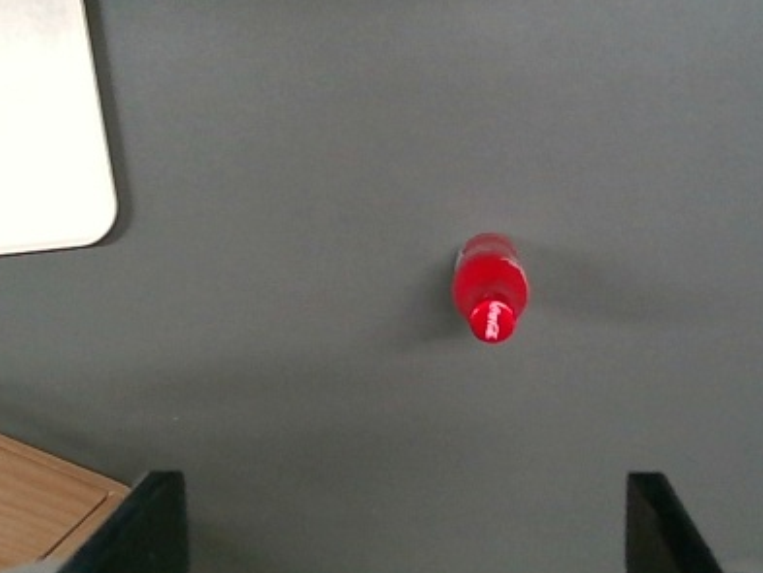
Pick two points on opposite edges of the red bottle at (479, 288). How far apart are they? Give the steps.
Actual span ≈ 5.1 cm
Endpoints: (451, 288), (529, 288)
Span in the image = 529 − 451 = 78 px
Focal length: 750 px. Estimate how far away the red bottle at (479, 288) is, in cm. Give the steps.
Distance = focal length × actual span ÷ span in the image = 750 × 5.1 ÷ 78 = 49.0 cm
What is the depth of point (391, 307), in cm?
63.0
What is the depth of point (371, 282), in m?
0.628
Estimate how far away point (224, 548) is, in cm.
66.7
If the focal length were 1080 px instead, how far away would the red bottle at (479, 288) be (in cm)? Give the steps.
Distance = focal length × actual span ÷ span in the image = 1080 × 5.1 ÷ 78 = 70.6 cm
